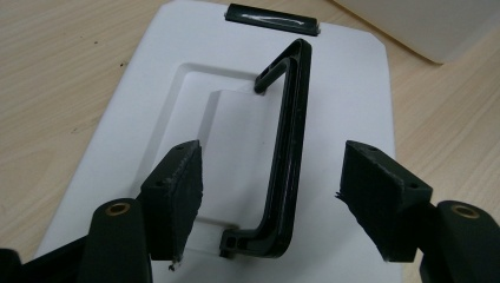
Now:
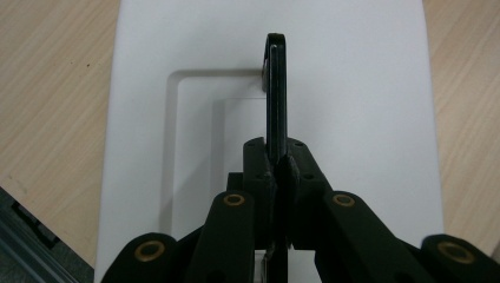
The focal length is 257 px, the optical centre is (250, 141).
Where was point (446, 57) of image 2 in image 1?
[441, 122]
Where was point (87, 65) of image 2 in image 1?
[95, 42]
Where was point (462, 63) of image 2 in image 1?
[457, 132]
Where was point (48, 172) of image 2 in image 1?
[2, 125]
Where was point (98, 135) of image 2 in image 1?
[75, 103]
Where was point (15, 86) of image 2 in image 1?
[17, 41]
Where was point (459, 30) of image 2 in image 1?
[454, 103]
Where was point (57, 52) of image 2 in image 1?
[72, 25]
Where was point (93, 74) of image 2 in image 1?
[97, 51]
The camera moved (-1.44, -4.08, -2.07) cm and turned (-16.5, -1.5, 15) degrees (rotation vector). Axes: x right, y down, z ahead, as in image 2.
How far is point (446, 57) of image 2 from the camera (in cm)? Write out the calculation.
Match in image 1: (441, 122)
Lens distortion: small
With the camera's turn undone = (441, 122) rotated by (16.5, 1.5, -15) degrees = (448, -14)
Disparity in y = -14 - 57 = -71 px
Pixels from centre = -14 - 141 = -155 px
Depth = (focal length * move down - pixels from centre * move ahead) / disparity = (257 * (-4.08) - (-155) * (-2.07)) / (-71) = (-1048.56 - 320.85) / (-71) = -1369.41 / (-71) = 19.3 cm
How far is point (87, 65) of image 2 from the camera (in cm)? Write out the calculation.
Match in image 1: (95, 42)
Lens distortion: small
With the camera's turn undone = (95, 42) rotated by (16.5, 1.5, -15) degrees = (50, 0)
Disparity in y = 0 - 65 = -65 px
Pixels from centre = 0 - 141 = -141 px
Depth = (focal length * move down - pixels from centre * move ahead) / disparity = (257 * (-4.08) - (-141) * (-2.07)) / (-65) = (-1048.56 - 291.87) / (-65) = -1340.43 / (-65) = 20.6 cm
